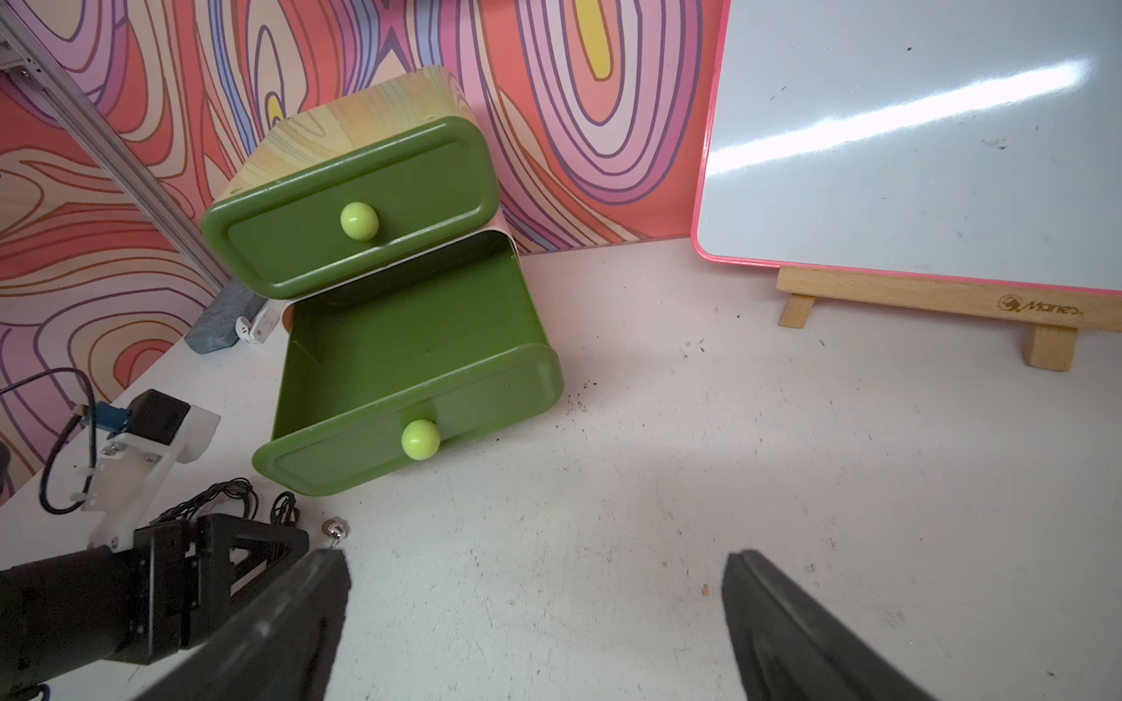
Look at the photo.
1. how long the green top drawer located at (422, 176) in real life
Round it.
approx. 0.20 metres
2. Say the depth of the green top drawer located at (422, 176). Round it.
approx. 0.28 metres
